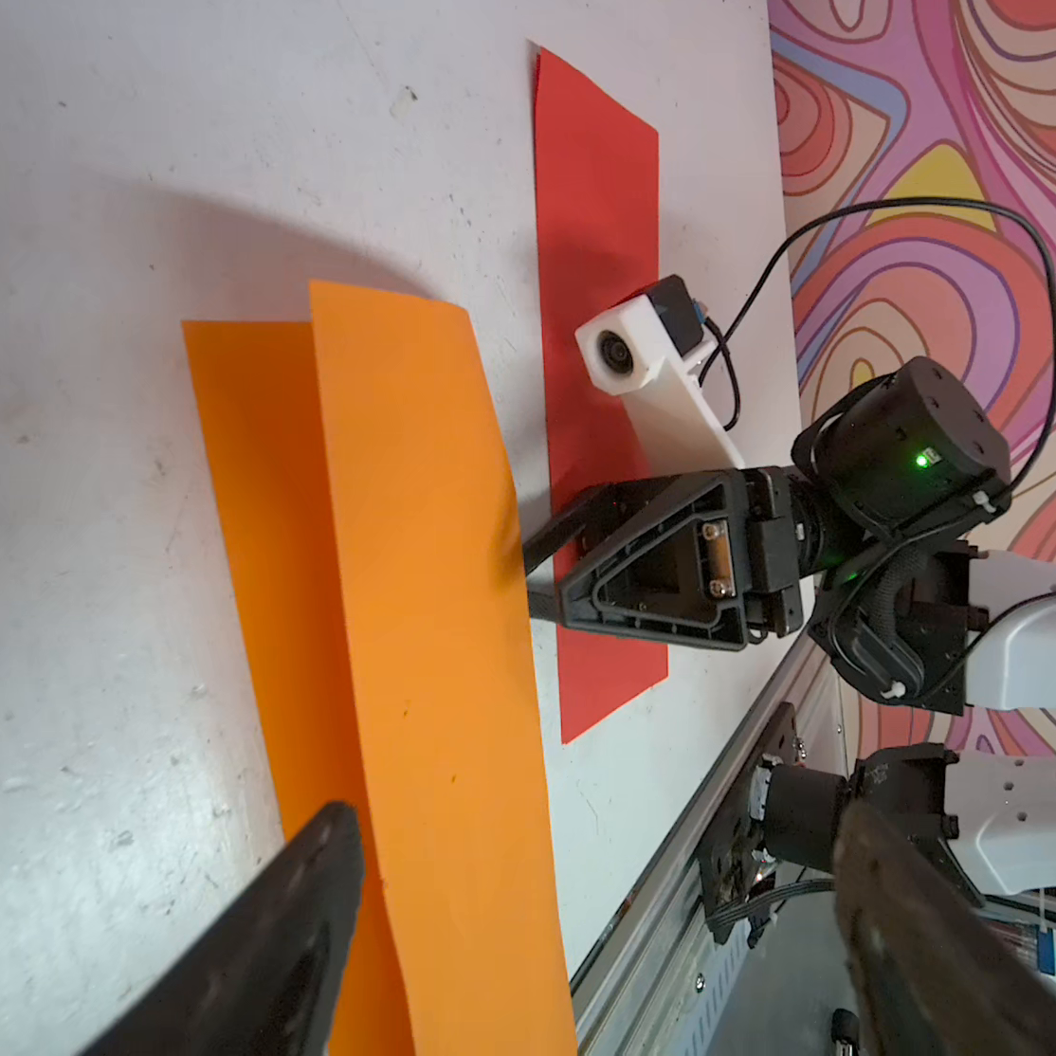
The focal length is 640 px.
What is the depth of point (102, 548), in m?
0.14
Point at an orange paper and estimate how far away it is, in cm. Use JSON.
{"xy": [368, 500], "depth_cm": 16.5}
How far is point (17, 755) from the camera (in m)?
0.13
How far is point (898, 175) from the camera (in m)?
0.64
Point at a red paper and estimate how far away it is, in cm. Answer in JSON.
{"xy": [595, 145], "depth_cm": 32.7}
